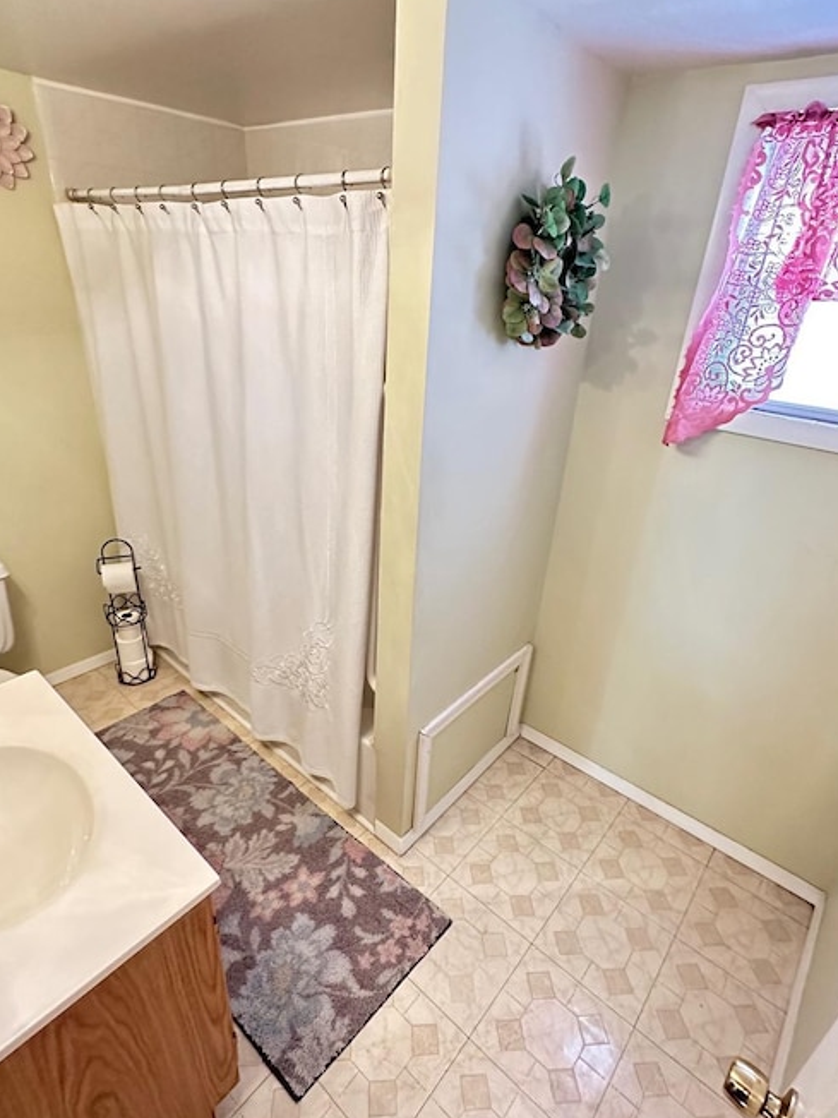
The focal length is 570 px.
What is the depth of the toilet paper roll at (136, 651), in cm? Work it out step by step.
Edge pixels: (134, 628), (134, 676)
Physical size: about 19.1 cm
Size in pixels = 676 - 628 = 48 px
Distance from the camera = focal length * physical size / size in pixels = 570 * 19.1 / 48 = 226.8 cm
